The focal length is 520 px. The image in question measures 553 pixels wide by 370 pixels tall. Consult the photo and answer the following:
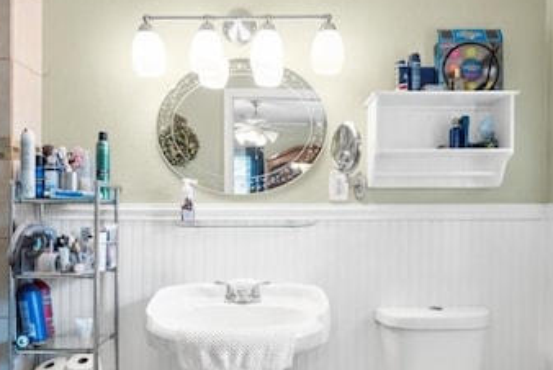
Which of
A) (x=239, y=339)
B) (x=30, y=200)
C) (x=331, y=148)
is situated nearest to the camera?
(x=239, y=339)

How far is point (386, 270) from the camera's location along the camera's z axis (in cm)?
204

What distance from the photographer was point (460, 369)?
1.83m

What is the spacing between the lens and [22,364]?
1.88 meters

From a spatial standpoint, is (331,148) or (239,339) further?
(331,148)

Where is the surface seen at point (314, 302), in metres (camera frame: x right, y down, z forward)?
(0.14, 0.44, 1.91)

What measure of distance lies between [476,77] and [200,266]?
4.27 feet

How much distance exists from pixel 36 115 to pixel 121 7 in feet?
1.79

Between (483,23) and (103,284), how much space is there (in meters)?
1.82

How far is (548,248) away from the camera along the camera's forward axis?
6.64ft

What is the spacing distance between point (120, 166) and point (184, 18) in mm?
635

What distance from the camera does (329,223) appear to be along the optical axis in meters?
2.06

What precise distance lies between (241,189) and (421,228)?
2.40 feet

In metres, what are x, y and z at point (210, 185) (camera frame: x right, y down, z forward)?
(-0.26, 0.01, 2.07)

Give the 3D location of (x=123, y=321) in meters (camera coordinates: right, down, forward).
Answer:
(-0.61, 0.54, 2.02)

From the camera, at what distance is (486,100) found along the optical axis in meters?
2.04

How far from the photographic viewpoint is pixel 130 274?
2036 millimetres

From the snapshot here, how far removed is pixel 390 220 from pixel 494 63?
722mm

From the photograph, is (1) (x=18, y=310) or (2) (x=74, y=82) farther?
(2) (x=74, y=82)

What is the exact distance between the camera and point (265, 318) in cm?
187

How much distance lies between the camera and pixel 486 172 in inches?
80.9

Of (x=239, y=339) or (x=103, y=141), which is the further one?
(x=103, y=141)

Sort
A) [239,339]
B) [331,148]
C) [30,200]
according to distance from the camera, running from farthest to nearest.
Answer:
[331,148]
[30,200]
[239,339]
